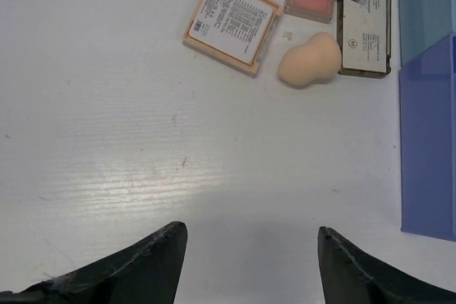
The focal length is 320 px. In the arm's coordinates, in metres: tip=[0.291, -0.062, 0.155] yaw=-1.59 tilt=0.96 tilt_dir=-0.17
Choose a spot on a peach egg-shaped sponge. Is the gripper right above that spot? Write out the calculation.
Peach egg-shaped sponge: at (309, 62)
Going straight down, the gripper lands at: (224, 224)
Offset right in the picture ≈ 0.067 m
Offset up in the picture ≈ 0.138 m
Picture right, in the arm's axes = (cos(yaw), sin(yaw)) = (cos(-1.59), sin(-1.59)) = (-0.019, -1.000)
Picture up, in the arm's axes = (-sin(yaw), cos(yaw)) = (1.000, -0.019)
Move = offset right · picture right + offset up · picture up = 0.067 · (-0.019, -1.000) + 0.138 · (1.000, -0.019) = (0.137, -0.070) m
Goal = tip + move = (0.291, -0.062) + (0.137, -0.070) = (0.428, -0.132) m
Distance to move = √(0.137² + (-0.070)²) = 0.154 m
Lined up (within 0.02 m)? 0.154 ≥ 0.02, so no
